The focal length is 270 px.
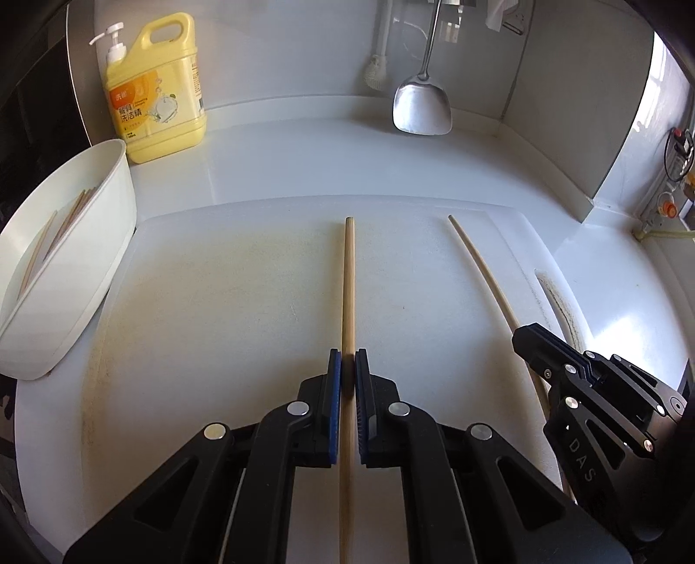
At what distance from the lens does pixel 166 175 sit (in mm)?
254

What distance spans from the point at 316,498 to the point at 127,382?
128 millimetres

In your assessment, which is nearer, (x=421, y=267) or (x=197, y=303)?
(x=197, y=303)

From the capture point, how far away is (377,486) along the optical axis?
0.324 feet

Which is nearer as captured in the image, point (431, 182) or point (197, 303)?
point (197, 303)

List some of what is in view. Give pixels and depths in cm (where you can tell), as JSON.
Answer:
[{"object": "white counter", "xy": [304, 155], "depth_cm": 27.6}, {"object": "white brush", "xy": [375, 74], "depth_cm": 31.0}, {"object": "white cutting board", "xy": [226, 304], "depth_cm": 15.1}, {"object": "yellow detergent bottle", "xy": [157, 91]}, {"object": "white oval bin", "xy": [86, 243]}, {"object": "metal spatula", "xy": [421, 103], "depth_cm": 30.3}]

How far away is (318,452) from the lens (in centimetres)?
6.5

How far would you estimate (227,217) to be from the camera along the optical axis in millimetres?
196

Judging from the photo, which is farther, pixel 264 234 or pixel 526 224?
pixel 526 224

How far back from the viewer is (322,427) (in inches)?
2.89

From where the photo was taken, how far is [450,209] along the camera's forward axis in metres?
0.223

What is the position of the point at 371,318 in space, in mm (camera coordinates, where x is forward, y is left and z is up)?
(152, -14, -16)

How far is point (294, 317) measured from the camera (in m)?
0.149

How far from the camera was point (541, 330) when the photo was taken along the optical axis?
12.5 cm

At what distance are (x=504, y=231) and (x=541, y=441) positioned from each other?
18.4 cm

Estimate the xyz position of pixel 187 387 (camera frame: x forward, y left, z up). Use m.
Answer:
(0.119, 0.088, -0.053)

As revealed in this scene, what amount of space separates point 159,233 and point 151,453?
17.3cm

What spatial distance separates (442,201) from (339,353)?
7.26 inches
